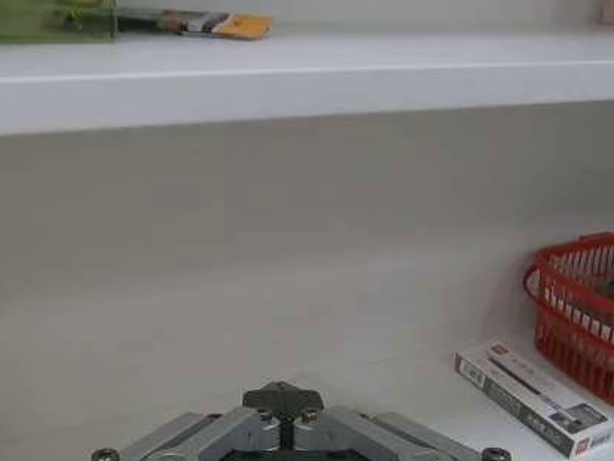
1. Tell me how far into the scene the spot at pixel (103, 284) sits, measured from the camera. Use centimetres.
It's roughly 47.5 centimetres from the lens.
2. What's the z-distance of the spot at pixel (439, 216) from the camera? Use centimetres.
It's roughly 60.5 centimetres from the lens.
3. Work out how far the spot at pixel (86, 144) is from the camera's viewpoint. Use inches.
About 16.9 inches from the camera.
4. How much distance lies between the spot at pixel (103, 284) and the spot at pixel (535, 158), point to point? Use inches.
My estimate is 17.7 inches.
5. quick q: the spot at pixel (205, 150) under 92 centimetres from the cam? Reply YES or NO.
YES
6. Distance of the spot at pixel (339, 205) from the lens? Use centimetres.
54.8 centimetres from the camera.
